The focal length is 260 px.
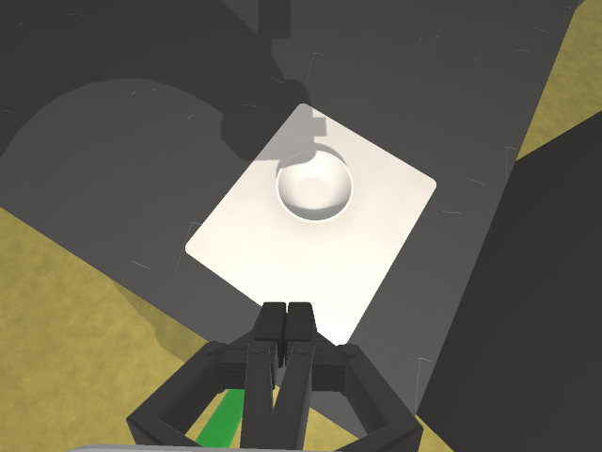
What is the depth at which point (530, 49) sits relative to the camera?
1.452 ft

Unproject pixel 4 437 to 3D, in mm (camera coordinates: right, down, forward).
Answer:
(-1203, 856, 1044)

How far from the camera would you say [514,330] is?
56.9cm

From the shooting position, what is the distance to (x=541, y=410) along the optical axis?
0.441 m

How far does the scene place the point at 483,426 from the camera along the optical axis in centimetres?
52.0

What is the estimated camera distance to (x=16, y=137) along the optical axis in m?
0.369

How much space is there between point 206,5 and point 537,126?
188.7cm

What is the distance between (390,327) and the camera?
0.321 m

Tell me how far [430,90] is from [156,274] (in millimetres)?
488

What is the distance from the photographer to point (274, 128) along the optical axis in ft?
1.269

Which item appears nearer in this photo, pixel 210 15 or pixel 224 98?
pixel 224 98

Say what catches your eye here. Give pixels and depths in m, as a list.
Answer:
- bowl [314, 186]: 0.360 m

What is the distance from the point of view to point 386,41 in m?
0.436

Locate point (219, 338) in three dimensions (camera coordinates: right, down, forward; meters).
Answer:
(-0.098, 0.136, 0.311)

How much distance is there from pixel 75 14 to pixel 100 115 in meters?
0.208

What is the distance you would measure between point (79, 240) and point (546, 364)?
786mm

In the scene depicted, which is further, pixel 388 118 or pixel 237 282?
pixel 388 118

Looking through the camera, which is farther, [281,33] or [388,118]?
[281,33]
